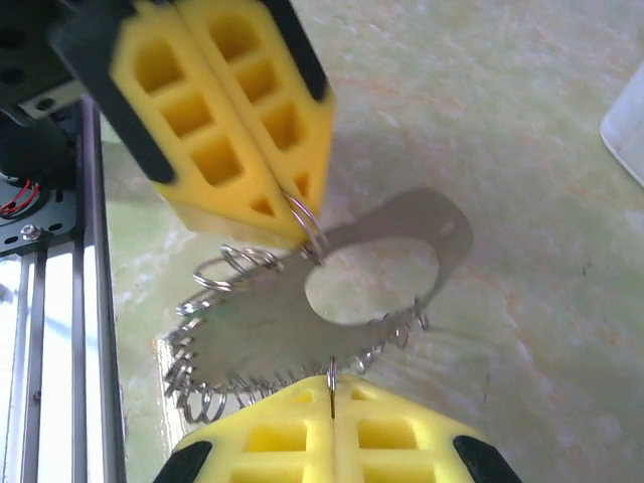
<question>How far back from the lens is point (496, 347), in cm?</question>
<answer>25.6 centimetres</answer>
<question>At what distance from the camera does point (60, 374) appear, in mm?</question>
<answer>266 millimetres</answer>
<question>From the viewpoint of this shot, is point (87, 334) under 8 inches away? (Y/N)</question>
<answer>N</answer>
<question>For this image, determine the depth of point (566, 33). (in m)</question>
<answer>0.429 metres</answer>
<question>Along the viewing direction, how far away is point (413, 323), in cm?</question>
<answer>26.7 centimetres</answer>
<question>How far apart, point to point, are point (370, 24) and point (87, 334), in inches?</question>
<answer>17.1 inches</answer>
